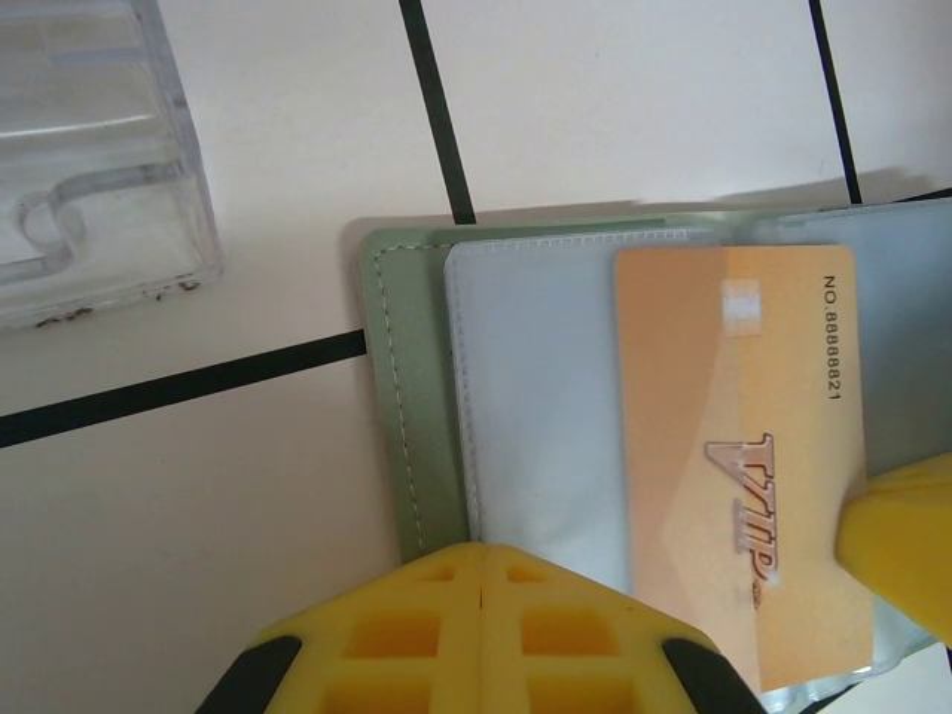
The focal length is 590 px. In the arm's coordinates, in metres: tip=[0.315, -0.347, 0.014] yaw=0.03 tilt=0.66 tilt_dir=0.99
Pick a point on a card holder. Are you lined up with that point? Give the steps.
Card holder: at (394, 432)
Spot straight below the gripper: (469, 566)
Gap right in the picture ≈ -0.013 m
Gap up in the picture ≈ 0.022 m
Picture right, in the arm's axes = (cos(yaw), sin(yaw)) = (cos(0.03), sin(0.03)) = (1.000, 0.030)
Picture up, in the arm's axes = (-sin(yaw), cos(yaw)) = (-0.030, 1.000)
Move = gap right × picture right + gap up × picture up = -0.013 × (1.000, 0.030) + 0.022 × (-0.030, 1.000) = (-0.014, 0.022) m
Goal = tip + move = (0.315, -0.347) + (-0.014, 0.022) = (0.301, -0.325) m
Distance to move = √((-0.014)² + 0.022²) = 0.026 m
Lined up (within 0.02 m)? 0.026 ≥ 0.02, so no
